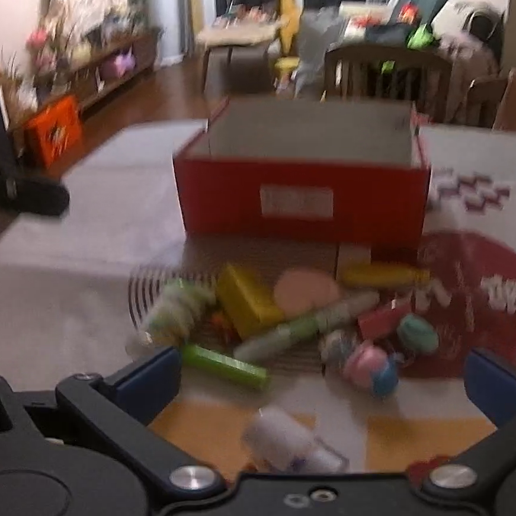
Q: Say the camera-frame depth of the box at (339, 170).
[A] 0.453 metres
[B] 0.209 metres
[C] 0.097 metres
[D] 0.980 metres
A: A
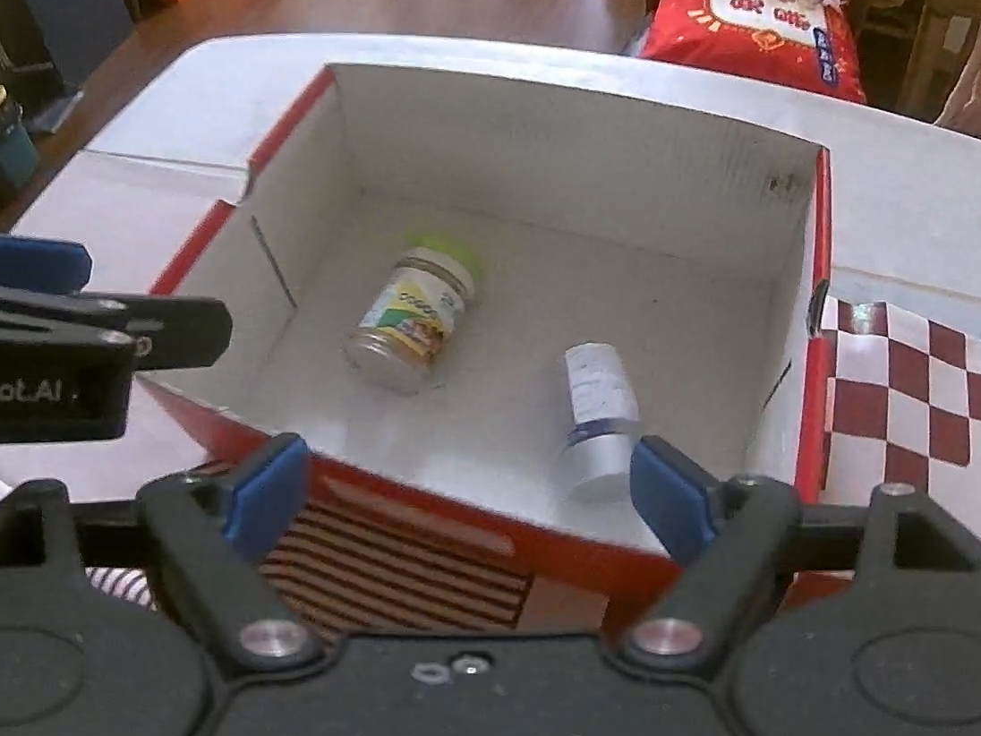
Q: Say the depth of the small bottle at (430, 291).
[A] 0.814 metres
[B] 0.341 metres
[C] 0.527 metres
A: B
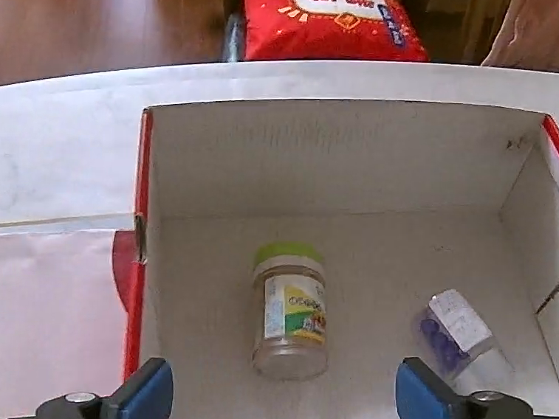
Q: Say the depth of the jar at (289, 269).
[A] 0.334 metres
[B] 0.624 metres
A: A
